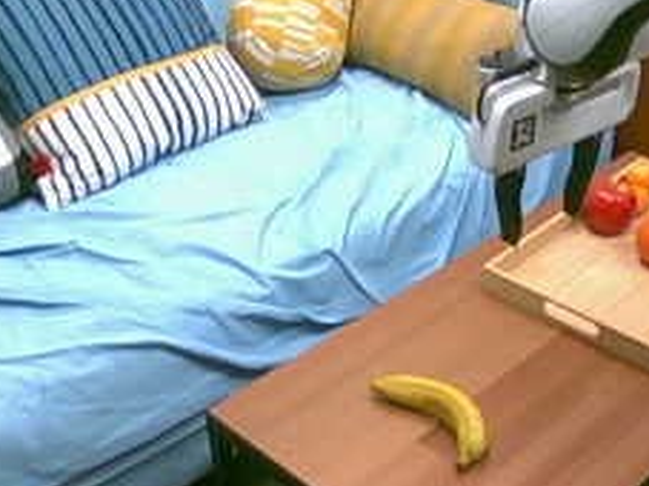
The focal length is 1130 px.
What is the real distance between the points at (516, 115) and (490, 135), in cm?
3.0
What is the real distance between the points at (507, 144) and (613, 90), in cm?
14.4
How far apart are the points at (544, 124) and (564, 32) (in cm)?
19.1
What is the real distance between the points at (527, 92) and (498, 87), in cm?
2.8
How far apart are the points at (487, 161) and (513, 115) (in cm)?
4.7
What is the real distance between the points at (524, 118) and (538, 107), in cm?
1.9
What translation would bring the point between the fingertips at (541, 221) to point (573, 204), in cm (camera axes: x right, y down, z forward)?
3.4, -1.8, 1.5
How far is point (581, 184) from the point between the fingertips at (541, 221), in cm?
5.5
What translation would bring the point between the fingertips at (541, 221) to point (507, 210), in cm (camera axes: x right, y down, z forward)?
-3.8, -0.9, -5.0
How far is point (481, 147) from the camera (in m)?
1.023
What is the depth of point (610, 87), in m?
1.098
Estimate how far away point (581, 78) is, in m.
0.892
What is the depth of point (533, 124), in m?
1.037
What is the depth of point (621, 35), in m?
0.848
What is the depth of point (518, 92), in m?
1.005
